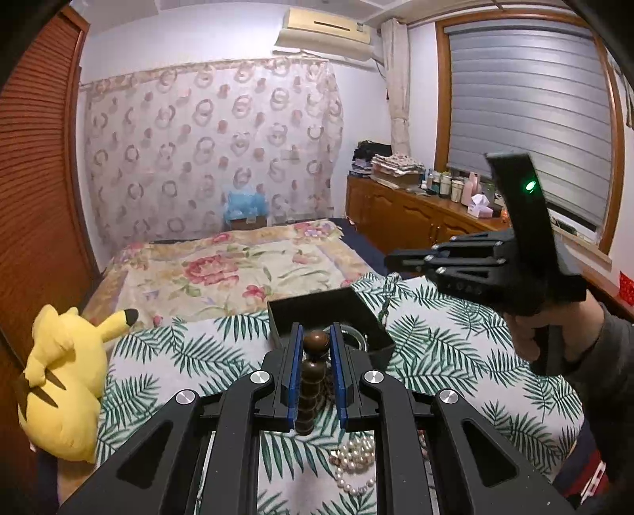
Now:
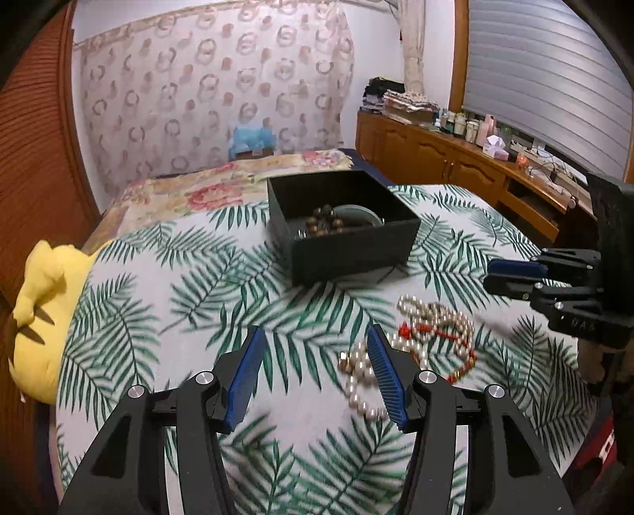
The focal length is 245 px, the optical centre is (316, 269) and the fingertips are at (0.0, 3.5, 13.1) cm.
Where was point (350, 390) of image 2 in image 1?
[338, 476]
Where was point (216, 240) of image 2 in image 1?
[225, 352]
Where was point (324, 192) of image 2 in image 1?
[316, 309]
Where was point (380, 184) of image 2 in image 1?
[365, 304]
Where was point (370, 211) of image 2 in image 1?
[356, 330]
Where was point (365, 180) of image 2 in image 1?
[353, 299]
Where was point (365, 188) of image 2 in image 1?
[352, 304]
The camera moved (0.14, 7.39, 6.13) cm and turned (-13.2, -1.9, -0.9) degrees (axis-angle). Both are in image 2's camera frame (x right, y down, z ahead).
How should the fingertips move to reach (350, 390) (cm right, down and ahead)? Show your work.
Match in image 1: (338, 476)
Lens distortion: too large to triangulate
Depth ≈ 15.6 cm
Right of the camera ≈ 2.4 cm
Down from the camera ≈ 8.5 cm
From the fingertips = (right, down, depth) − fingertips = (2.4, 8.5, 15.6) − (0.0, 3.5, 13.1) = (2.4, 5.0, 2.5) cm
If I closed now, would that point be between the fingertips? no
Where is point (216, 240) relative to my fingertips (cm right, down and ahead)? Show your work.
Match in image 1: (225, 352)
Lens distortion: too large to triangulate
Depth ≈ 27.3 cm
Right of the camera ≈ -12.0 cm
Down from the camera ≈ -3.5 cm
From the fingertips = (right, down, depth) − fingertips = (-12.0, -3.5, 27.3) − (0.0, 3.5, 13.1) = (-12.0, -7.0, 14.2) cm
If I closed now, would that point be between the fingertips? no
